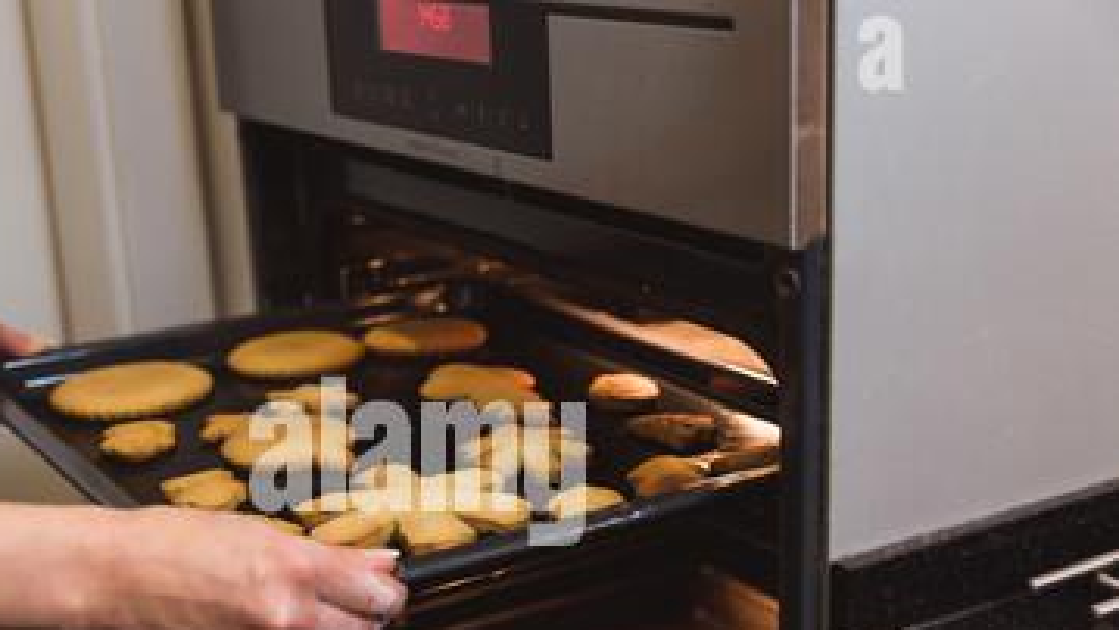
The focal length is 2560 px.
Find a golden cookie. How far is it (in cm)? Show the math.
Position in the image: (132, 391)
Edges: (48, 400), (210, 382)
Size in pixels = sqrt((210 - 48)^2 + (400 - 382)^2) = 163 px
Physical size ≈ 9.7 cm
Distance = focal length * physical size / size in pixels = 2560 * 9.7 / 163 = 152.3 cm
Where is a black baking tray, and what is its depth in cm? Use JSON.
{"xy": [391, 382], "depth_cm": 156.0}
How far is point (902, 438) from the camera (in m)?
1.267
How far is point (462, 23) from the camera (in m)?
1.399
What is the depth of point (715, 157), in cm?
123.8
